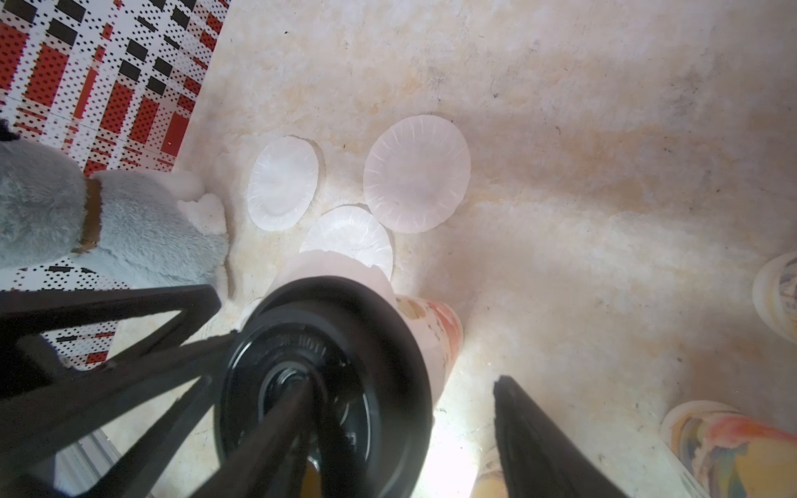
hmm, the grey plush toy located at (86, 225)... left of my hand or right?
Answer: Left
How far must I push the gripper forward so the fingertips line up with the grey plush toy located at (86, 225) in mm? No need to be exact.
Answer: 191 mm
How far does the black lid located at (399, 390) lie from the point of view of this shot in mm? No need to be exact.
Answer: 90 mm
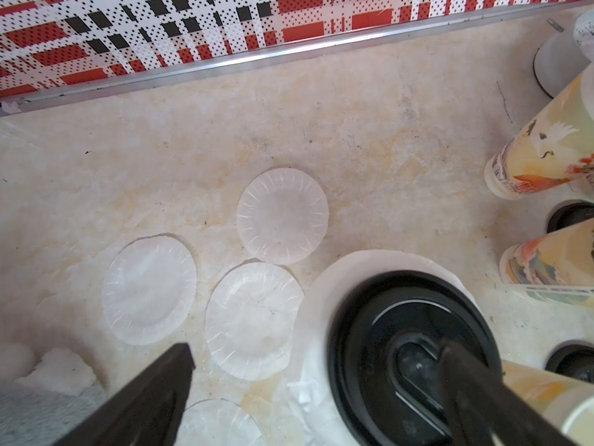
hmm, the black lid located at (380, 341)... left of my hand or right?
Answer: Right
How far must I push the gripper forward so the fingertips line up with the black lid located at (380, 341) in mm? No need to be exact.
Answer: 27 mm
